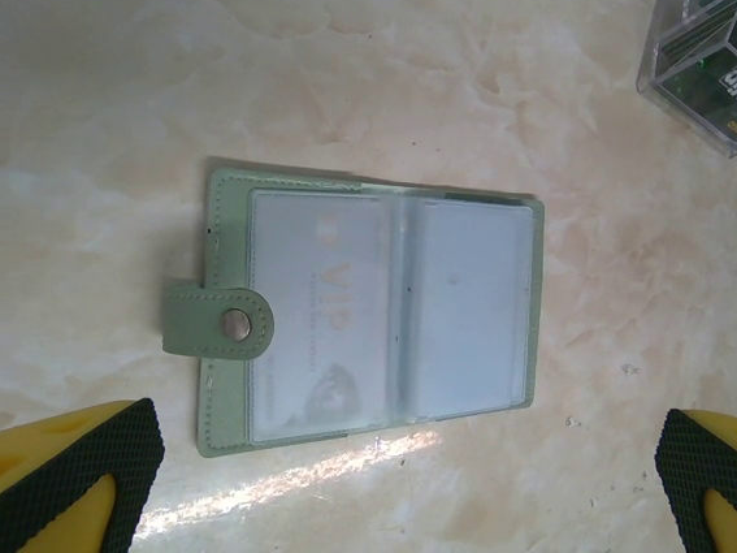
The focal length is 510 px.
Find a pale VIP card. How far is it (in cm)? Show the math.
Pixel: (317, 246)
Endpoints: (319, 194), (319, 432)
Apparent span = 432 − 194 = 238 px
True span ≈ 9.4 cm
Depth = focal length × true span ÷ apparent span = 510 × 9.4 ÷ 238 = 20.1 cm
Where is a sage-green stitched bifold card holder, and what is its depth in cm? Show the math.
Pixel: (358, 306)
Endpoints: (343, 435), (359, 181)
Apparent span = √((359 − 343)² + (435 − 181)²) = 255 px
True span ≈ 10.3 cm
Depth = focal length × true span ÷ apparent span = 510 × 10.3 ÷ 255 = 20.6 cm
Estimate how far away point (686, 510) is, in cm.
8.6
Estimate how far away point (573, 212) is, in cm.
27.3
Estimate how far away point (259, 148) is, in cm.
19.1
